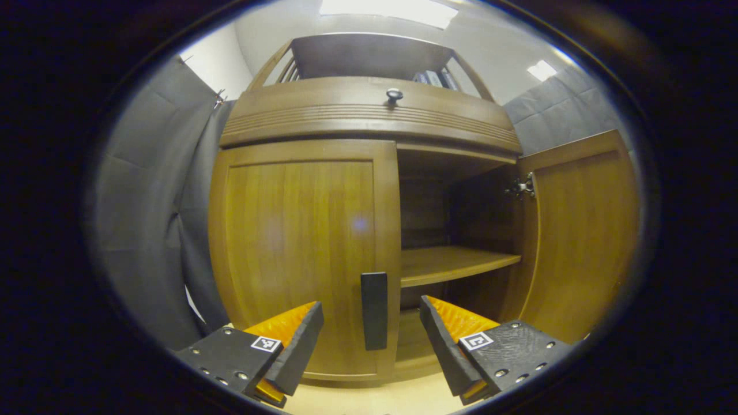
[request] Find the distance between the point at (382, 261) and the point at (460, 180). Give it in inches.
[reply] 16.6
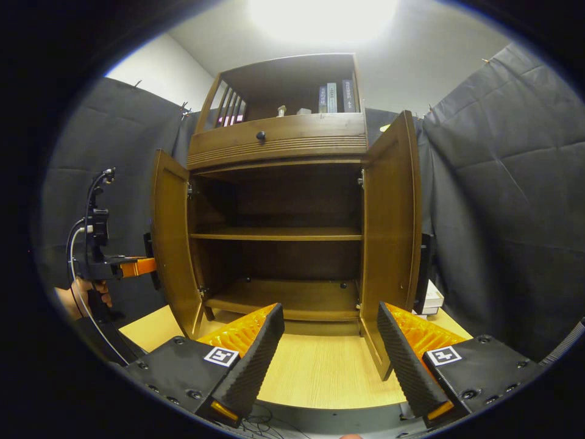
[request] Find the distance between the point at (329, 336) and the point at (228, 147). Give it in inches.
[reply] 29.1
